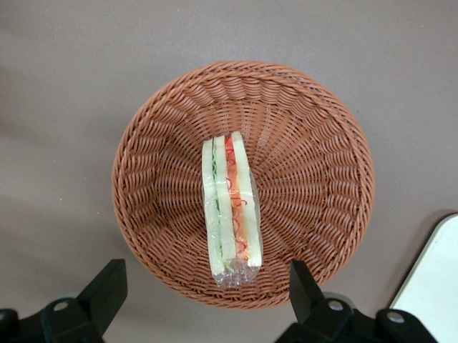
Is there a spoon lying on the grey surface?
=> No, there is no spoon in view.
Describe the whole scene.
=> A round brown woven basket sits on a plain grey surface, seen from above, with a wrapped sandwich inside it. Two black gripper fingers reach in from the bottom edge. Part of a pale, flat object with a rounded corner shows at the lower right.
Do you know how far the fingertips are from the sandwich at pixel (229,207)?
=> 108 mm.
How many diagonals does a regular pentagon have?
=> Five diagonals
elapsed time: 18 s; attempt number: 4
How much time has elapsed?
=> 18 s
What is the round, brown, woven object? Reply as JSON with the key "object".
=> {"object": "basket"}
